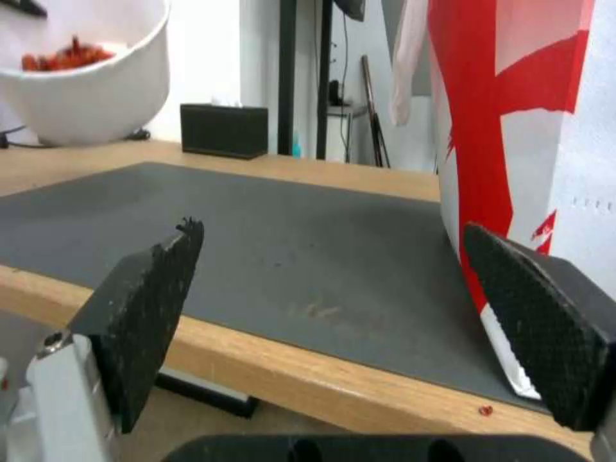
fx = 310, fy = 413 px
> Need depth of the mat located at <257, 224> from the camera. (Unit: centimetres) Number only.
44.1
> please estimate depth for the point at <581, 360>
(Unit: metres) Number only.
0.074
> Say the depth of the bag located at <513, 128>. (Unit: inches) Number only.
7.8
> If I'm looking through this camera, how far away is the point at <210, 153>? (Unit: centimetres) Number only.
83.1
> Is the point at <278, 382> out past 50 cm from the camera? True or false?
false
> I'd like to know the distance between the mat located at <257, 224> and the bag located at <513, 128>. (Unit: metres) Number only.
0.319
